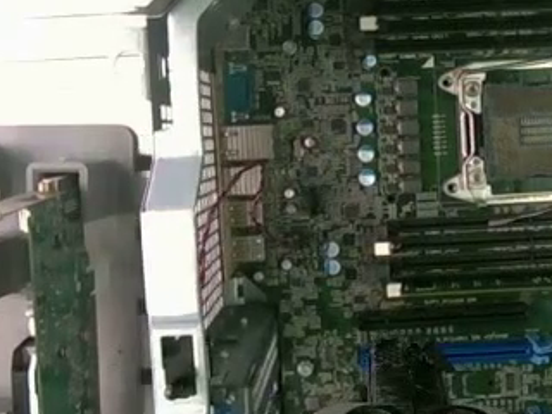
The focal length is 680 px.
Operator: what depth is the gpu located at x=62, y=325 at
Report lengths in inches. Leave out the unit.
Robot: 13.3
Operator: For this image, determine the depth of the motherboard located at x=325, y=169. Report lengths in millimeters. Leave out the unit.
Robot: 357
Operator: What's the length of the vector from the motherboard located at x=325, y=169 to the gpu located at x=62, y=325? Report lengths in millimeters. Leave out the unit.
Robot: 146
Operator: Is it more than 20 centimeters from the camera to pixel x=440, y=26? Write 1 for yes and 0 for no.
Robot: 1
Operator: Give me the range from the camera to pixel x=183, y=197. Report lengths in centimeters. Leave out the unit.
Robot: 21.8
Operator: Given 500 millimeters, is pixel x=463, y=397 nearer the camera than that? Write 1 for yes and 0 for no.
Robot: 1
